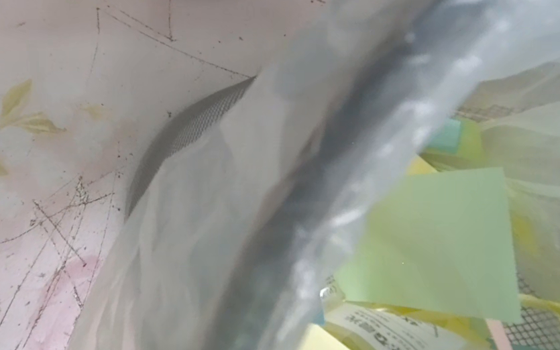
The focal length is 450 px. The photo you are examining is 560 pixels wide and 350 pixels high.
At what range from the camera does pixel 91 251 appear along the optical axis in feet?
0.981

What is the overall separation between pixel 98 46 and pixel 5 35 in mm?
63

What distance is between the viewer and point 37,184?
0.920ft

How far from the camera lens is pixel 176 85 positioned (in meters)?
0.313

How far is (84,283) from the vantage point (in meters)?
0.299

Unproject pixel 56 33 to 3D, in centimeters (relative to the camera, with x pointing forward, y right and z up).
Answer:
(27.7, -15.2, 9.0)

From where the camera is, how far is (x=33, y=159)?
10.94 inches

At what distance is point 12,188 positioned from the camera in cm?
27.4

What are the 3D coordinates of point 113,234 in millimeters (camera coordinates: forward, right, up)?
(304, -119, -40)

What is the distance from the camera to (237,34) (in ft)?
1.064

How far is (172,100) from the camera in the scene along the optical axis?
0.312 m

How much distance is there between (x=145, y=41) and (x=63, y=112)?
0.243 feet

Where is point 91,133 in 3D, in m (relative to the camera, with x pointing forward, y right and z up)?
(0.292, -0.131, 0.027)

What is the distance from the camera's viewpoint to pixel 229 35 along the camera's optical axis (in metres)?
0.322

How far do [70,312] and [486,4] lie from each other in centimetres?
30.7
